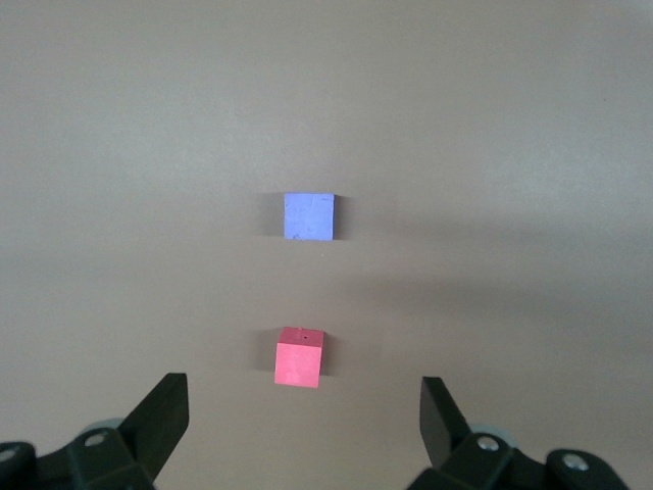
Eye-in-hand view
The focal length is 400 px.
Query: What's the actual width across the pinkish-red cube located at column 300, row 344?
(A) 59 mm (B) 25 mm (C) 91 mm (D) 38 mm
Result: (A) 59 mm
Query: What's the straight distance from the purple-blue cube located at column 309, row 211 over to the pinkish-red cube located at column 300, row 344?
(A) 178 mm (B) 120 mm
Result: (A) 178 mm
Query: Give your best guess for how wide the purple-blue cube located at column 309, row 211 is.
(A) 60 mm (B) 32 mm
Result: (A) 60 mm
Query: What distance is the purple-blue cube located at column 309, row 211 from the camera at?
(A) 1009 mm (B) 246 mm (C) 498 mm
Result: (C) 498 mm
